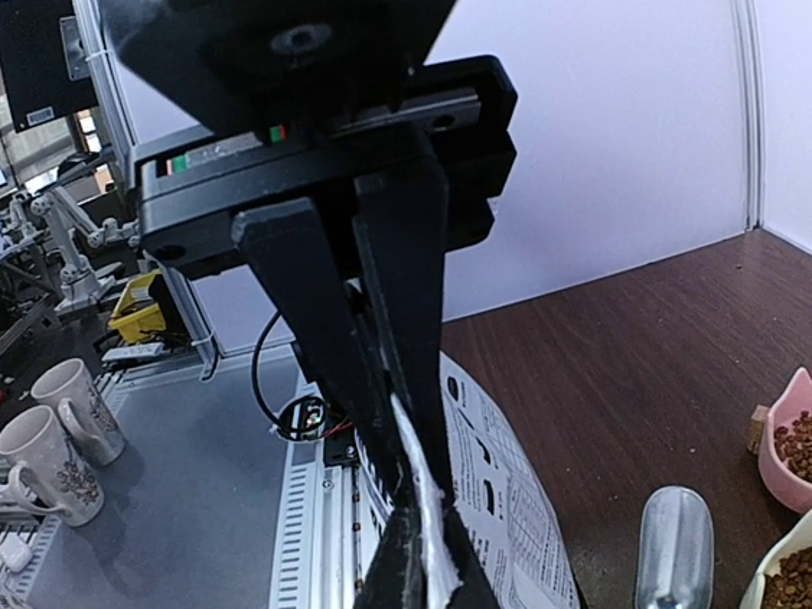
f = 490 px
(1) How much more forward travel do the fingers need to be level with the pink bowl @ (804, 394)?
Solution: About 20.9 centimeters.
(2) Looking at the gripper, is the pink bowl @ (804, 394) off to its left or its right?
Solution: Right.
